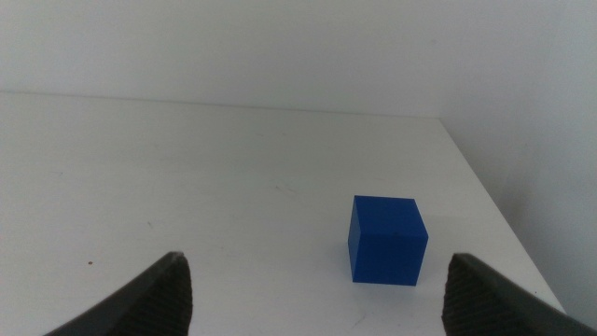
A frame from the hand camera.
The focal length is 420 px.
the blue cube near column 388, row 237 fingertip range:
21 cm
